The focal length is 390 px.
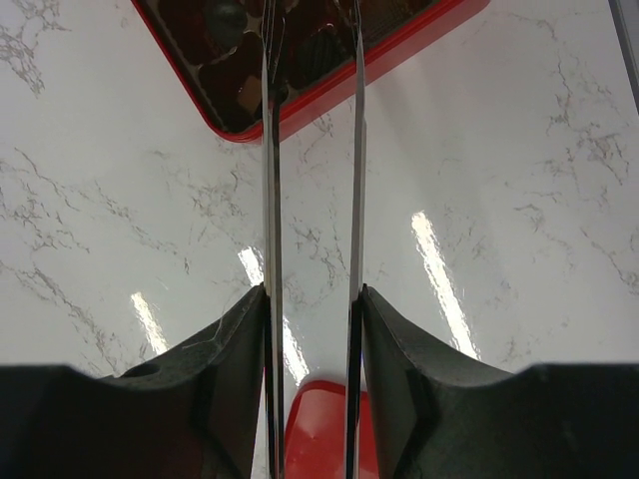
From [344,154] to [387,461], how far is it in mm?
202

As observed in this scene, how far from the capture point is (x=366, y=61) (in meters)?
0.197

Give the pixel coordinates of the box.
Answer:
(339, 84)

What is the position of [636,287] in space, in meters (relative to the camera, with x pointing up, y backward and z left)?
(-0.030, -0.247, -0.204)

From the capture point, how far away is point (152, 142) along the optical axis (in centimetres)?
28.2

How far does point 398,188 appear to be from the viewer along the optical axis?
0.850 feet

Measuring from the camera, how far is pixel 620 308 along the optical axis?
0.822 ft

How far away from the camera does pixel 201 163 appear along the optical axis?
0.279 metres

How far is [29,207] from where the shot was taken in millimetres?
311

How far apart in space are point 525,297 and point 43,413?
280mm

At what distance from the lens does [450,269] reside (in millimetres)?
264

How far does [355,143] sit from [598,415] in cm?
23.7

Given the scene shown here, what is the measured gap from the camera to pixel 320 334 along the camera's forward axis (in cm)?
29.0

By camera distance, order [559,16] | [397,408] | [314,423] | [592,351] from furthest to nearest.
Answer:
1. [314,423]
2. [592,351]
3. [559,16]
4. [397,408]

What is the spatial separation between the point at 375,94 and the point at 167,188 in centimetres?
16.3

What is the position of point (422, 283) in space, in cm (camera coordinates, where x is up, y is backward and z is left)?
(-3.0, -26.9, -7.2)

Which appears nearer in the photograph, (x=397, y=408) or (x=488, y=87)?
(x=397, y=408)

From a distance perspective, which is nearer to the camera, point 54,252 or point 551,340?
point 551,340
